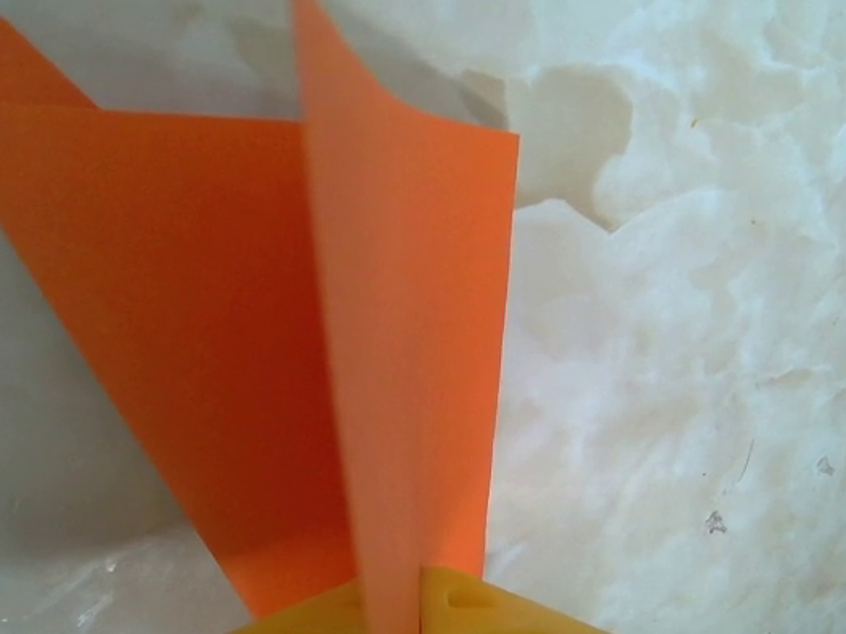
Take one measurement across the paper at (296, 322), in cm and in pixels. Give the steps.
Actual size ≈ 7.5 cm
Edge pixels: (132, 429), (514, 181)
Size in the image = √((514 - 132)² + (429 - 181)²) = 455 px
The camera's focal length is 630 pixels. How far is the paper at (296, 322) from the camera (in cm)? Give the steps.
Depth = focal length · actual size / size in the image = 630 · 7.5 / 455 = 10.4 cm
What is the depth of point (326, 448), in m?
0.109
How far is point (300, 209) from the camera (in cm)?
9.3
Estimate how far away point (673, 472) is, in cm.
16.6
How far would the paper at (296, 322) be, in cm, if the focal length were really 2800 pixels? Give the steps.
Depth = focal length · actual size / size in the image = 2800 · 7.5 / 455 = 46.2 cm
